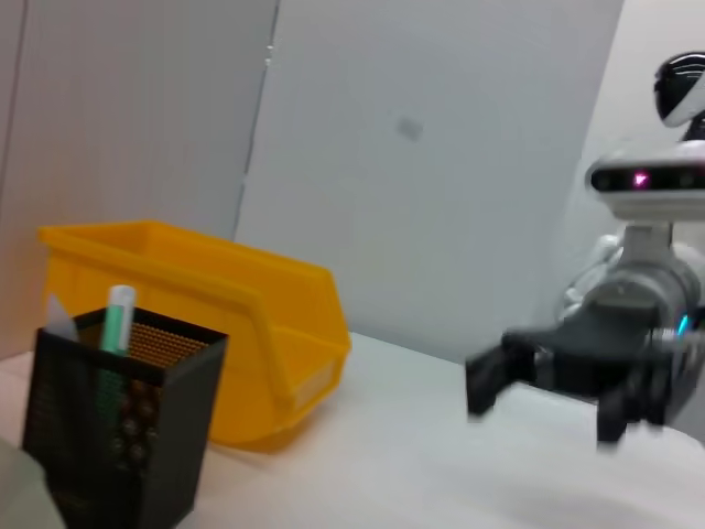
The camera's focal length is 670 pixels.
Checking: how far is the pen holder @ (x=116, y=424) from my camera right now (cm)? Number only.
32.5

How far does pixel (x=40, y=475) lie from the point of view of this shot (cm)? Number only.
30.7

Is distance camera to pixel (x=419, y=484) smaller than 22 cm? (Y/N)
N.

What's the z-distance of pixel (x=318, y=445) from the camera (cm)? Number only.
52.2

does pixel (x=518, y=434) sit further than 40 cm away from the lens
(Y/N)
Y.

